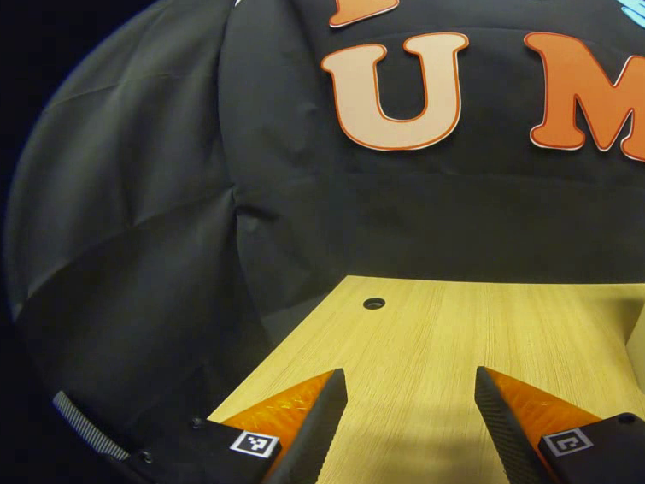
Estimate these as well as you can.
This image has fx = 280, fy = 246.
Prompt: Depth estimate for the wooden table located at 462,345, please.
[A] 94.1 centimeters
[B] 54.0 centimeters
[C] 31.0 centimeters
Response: [C] 31.0 centimeters

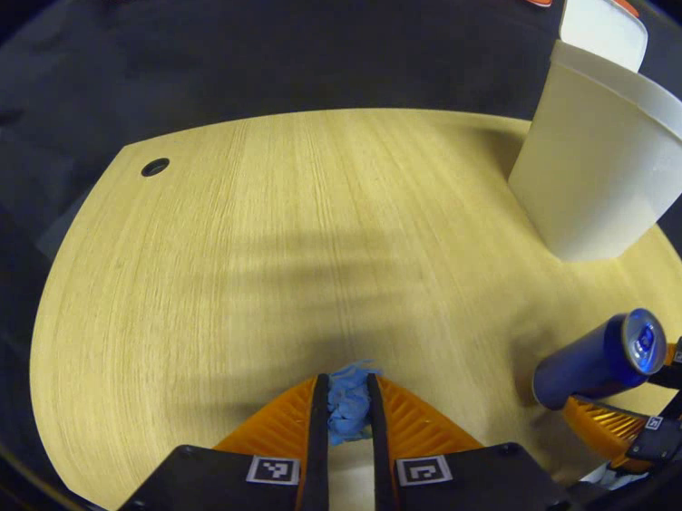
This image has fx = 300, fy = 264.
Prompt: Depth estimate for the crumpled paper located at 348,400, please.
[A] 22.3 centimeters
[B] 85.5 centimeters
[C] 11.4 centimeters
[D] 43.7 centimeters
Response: [C] 11.4 centimeters

